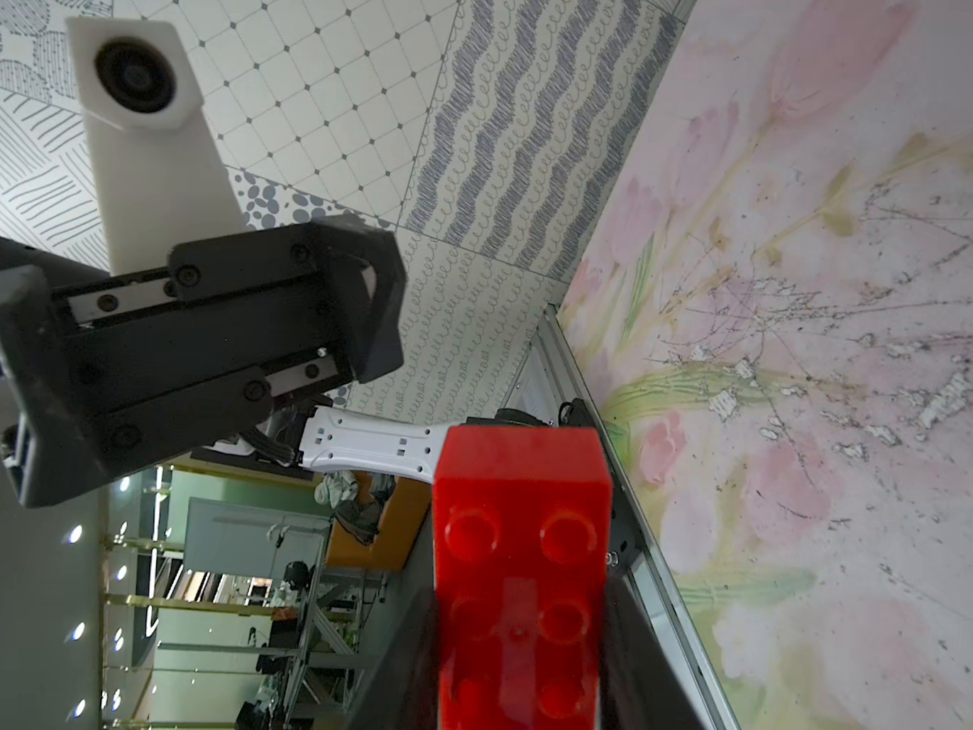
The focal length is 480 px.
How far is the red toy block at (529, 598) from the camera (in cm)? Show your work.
True span ≈ 2.9 cm
Endpoints: (437, 598), (602, 598)
Span in the image = 602 - 437 = 165 px
Distance from the camera = focal length × true span / span in the image = 480 × 2.9 / 165 = 8.4 cm
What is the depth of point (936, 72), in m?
0.281
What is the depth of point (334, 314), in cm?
20.6
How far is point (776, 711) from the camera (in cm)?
28.4
